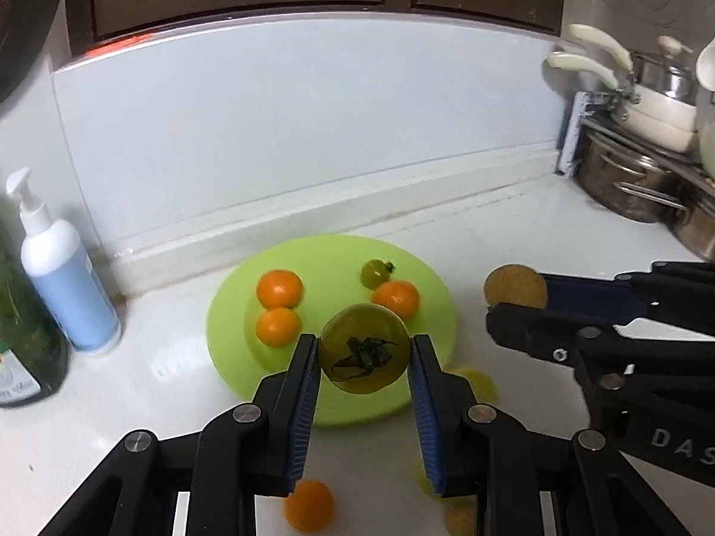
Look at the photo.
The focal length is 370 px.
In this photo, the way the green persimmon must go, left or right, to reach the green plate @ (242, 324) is left.
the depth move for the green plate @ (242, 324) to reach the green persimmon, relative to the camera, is closer
